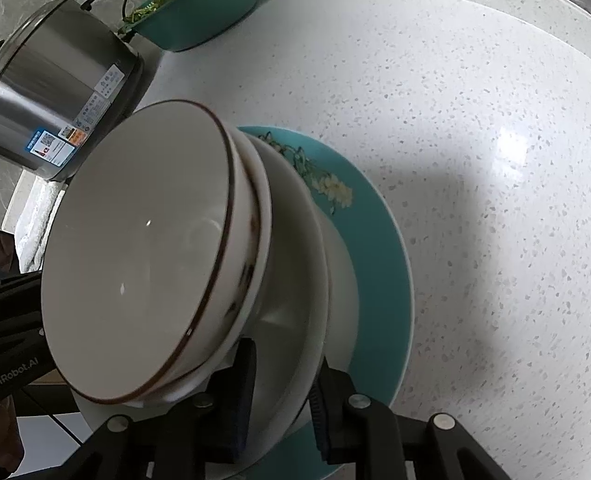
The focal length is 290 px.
Q: What is the true 3D distance from the spot at (x=376, y=423) to the spot at (x=47, y=279)?
A: 6.4 in
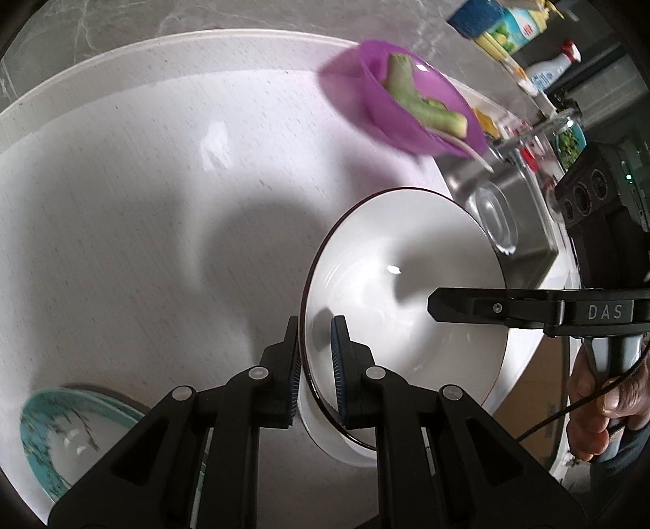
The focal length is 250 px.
Q: What is the true 3D distance from the spot at (x=166, y=308) to the spot at (x=518, y=163)?
A: 32.7 in
